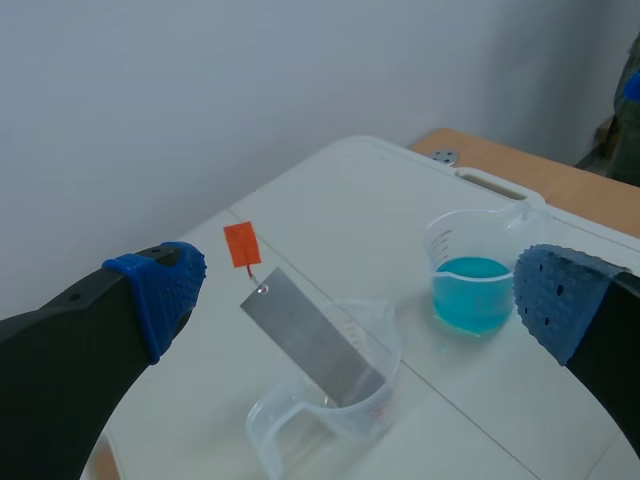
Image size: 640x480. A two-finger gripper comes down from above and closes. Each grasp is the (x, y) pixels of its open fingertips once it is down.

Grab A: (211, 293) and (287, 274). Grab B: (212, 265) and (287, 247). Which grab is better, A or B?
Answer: B

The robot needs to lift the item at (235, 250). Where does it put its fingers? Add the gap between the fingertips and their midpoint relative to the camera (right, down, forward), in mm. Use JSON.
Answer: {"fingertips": [[214, 267], [285, 249]], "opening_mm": 57, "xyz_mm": [-56, 8, 302]}

